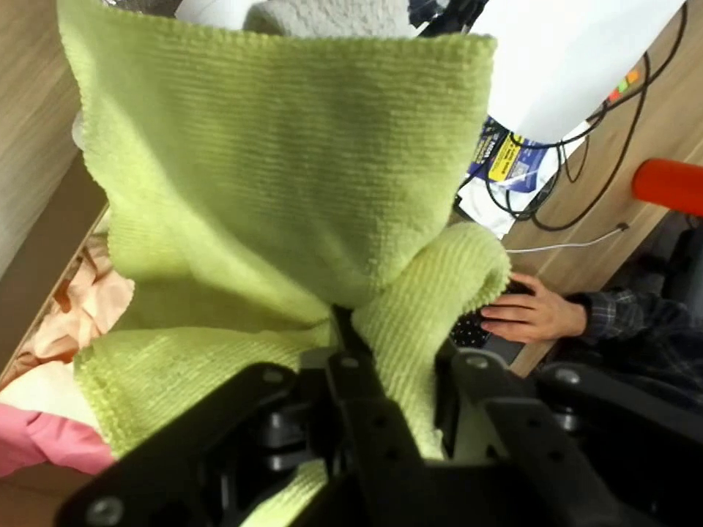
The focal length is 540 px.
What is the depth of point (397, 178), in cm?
13.5
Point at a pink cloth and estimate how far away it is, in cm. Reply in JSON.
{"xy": [42, 440], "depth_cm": 67.3}
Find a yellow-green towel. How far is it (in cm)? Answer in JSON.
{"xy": [284, 161], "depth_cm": 14.5}
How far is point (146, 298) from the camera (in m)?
0.187
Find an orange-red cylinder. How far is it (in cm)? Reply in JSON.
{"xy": [694, 190], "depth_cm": 86.0}
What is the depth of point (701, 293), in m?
1.546
